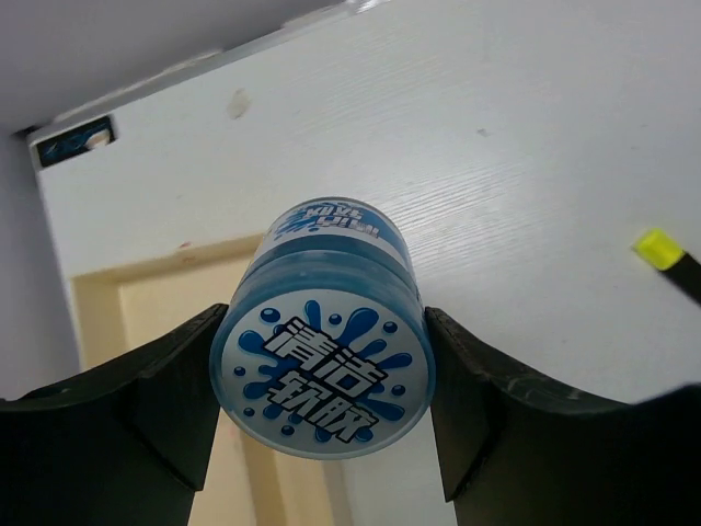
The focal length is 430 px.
**Question:** What's the 3D distance the spot at pixel (582, 327) to the spot at pixel (66, 358)?
[A] 57.1 cm [B] 29.5 cm
**Answer:** A

**Question:** Looking at this photo, what's the depth of the spot at pixel (191, 340)?
[A] 5.1 cm [B] 23.1 cm [C] 10.8 cm [D] 2.4 cm
**Answer:** C

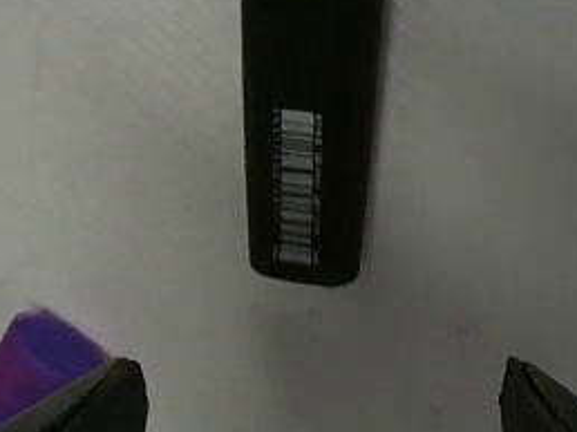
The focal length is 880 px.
**Question:** What's the 3D distance the spot at pixel (493, 106) to the spot at pixel (540, 276)?
[A] 7.5 cm [B] 1.8 cm [C] 0.9 cm [D] 3.7 cm
**Answer:** D

**Question:** Looking at this photo, what's the depth of the spot at pixel (542, 19)?
[A] 16.2 cm [B] 8.7 cm [C] 30.3 cm
**Answer:** A

